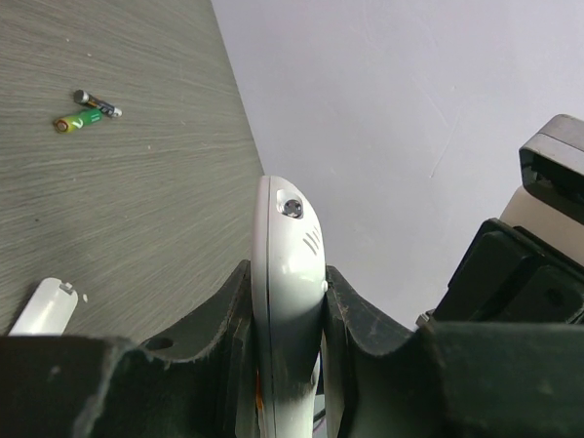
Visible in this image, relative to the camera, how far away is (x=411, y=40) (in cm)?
69.1

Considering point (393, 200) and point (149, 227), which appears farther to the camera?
point (393, 200)

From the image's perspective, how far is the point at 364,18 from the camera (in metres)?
0.698

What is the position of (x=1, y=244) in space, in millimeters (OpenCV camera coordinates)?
(-158, 14, 208)

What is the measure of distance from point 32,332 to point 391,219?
655 mm

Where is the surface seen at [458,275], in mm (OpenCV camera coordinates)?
(86, 29, 194)

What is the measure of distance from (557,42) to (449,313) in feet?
2.258

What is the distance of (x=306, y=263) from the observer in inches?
3.83

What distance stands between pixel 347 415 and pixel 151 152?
1.169 ft

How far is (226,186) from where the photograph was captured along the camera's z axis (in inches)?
21.32

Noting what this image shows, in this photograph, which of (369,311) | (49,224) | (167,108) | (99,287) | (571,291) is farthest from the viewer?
(167,108)

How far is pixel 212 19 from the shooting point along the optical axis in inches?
27.07

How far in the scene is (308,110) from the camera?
2.439ft

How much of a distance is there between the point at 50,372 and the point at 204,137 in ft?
1.654

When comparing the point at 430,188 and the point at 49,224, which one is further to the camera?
the point at 430,188

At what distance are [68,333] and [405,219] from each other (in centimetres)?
64.2

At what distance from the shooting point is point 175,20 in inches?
20.55

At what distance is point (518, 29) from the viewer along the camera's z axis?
65.6cm

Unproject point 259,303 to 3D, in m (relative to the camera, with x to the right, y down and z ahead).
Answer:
(-0.008, 0.021, 0.096)

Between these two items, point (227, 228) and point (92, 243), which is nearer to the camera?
point (92, 243)

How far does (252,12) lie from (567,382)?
2.672ft

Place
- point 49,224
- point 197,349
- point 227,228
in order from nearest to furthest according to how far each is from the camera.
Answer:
point 197,349 < point 49,224 < point 227,228

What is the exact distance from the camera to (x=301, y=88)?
0.738 metres
